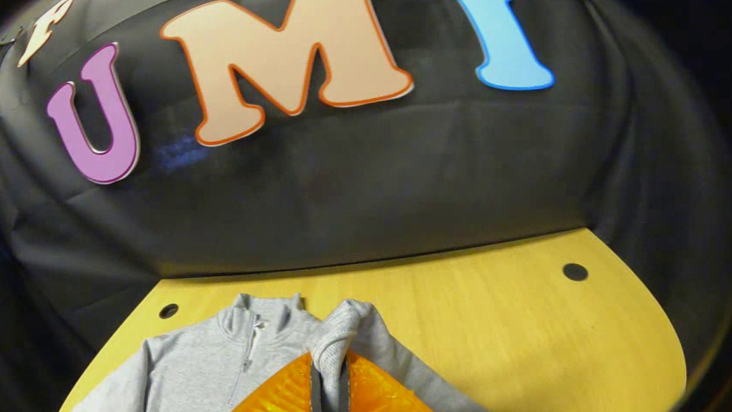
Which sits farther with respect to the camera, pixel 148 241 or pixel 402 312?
pixel 148 241

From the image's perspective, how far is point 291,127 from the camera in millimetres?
420

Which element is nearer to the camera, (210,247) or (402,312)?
(402,312)

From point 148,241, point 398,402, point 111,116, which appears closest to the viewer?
point 398,402

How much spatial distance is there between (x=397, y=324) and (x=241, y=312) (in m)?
0.273

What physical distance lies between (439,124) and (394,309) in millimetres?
346

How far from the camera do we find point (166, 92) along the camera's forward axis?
1.152ft

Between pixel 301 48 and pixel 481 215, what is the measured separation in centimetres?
44.4

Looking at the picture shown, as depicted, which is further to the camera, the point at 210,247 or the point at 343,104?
the point at 210,247

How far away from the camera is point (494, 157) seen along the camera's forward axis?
0.443 metres

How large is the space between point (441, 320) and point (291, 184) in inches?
13.74

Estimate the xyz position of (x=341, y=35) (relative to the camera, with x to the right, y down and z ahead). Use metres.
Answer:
(-0.027, -0.310, 0.362)

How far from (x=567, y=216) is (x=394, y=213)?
385mm

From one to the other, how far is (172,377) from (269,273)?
332mm

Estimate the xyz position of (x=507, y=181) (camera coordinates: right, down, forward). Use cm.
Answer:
(25.6, -5.6, 45.7)

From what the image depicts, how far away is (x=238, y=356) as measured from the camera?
33.7cm

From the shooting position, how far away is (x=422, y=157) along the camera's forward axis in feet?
1.465

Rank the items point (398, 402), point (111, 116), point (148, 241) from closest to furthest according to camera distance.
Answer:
point (398, 402) → point (111, 116) → point (148, 241)

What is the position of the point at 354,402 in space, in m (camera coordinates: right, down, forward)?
(-0.002, 0.082, 0.079)

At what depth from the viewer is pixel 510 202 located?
1.546 feet

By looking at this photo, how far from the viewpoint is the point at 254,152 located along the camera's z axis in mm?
431

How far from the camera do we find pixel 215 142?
409mm

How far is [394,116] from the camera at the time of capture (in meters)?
0.421
